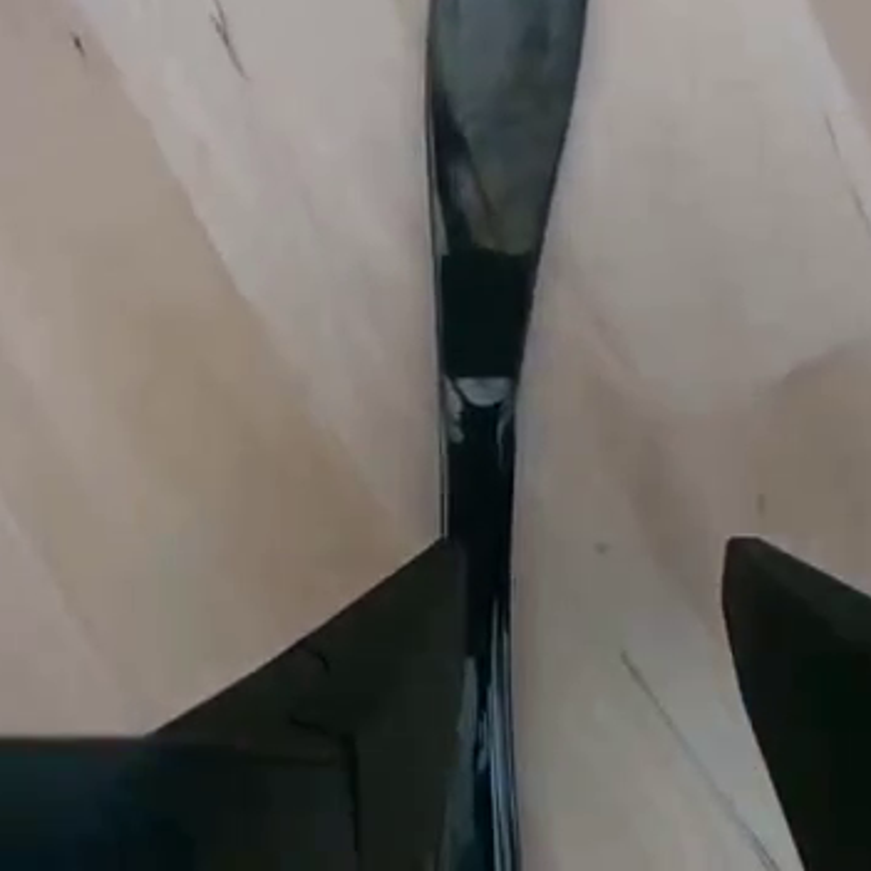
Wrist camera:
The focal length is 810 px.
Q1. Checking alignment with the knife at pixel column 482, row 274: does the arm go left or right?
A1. Left

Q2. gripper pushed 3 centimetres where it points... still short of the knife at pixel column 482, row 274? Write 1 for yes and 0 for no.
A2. 0

